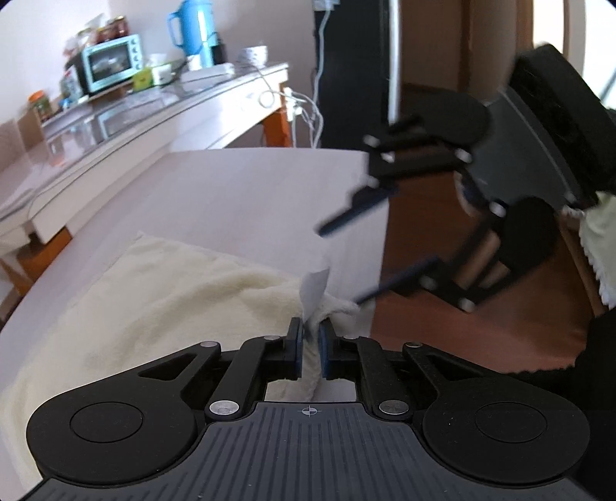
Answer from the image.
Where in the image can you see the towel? (153,301)
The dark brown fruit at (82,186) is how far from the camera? This photo doesn't show any dark brown fruit.
